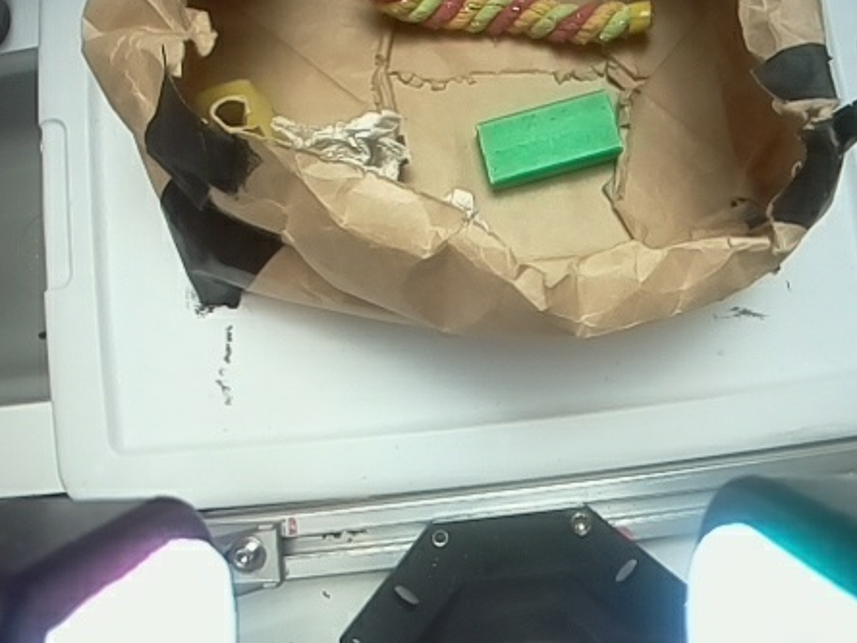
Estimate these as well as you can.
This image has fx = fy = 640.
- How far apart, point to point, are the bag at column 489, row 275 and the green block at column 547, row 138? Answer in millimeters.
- 133 mm
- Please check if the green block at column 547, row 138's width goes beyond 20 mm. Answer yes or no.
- yes
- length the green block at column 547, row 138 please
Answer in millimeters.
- 62 mm
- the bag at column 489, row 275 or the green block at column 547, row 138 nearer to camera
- the bag
